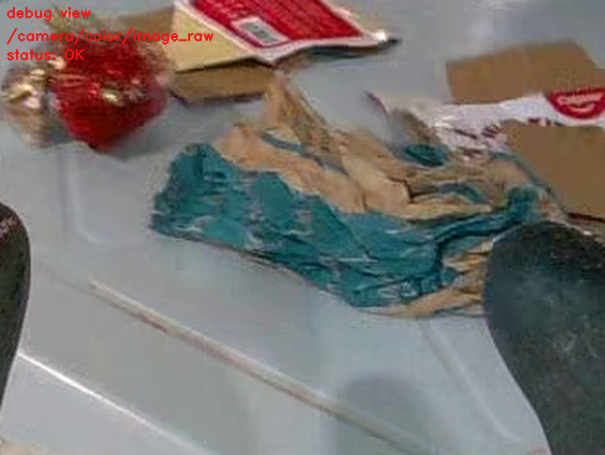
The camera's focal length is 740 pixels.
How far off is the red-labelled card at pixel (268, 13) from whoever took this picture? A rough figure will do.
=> 407 millimetres
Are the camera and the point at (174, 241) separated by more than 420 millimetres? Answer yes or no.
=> No
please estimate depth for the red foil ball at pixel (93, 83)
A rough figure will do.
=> 262 millimetres
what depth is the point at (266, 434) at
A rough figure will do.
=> 196 millimetres
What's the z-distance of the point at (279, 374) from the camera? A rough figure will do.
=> 213 millimetres
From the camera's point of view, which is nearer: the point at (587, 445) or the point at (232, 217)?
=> The point at (587, 445)
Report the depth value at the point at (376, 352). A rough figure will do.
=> 229 millimetres
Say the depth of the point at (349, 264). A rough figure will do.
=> 234 millimetres
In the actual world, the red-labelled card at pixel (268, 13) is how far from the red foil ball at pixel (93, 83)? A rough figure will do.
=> 169 millimetres
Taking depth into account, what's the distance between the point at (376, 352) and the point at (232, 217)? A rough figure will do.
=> 62 millimetres
